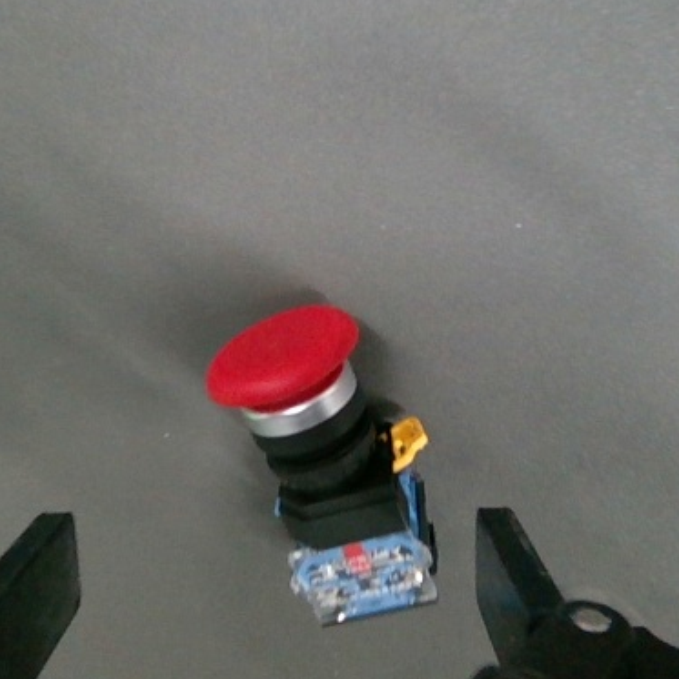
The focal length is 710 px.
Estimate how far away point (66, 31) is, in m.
0.17
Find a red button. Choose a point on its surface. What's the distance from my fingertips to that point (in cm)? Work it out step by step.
Where the fingertips would meet: at (279, 558), depth ~ 16.4 cm
Red button: at (288, 357), depth ~ 16.0 cm
Ahead = object depth - fingertip depth = 16.0 - 16.4 = -0.4 cm
Right of the fingertips ~ 0.2 cm
Down from the fingertips ~ -4.7 cm
Distance = sqrt(ahead**2 + right**2 + down**2) = sqrt((-0.4)**2 + 0.2**2 + (-4.7)**2) = 4.7 cm
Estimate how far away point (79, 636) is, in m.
0.23
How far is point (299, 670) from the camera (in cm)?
22.8
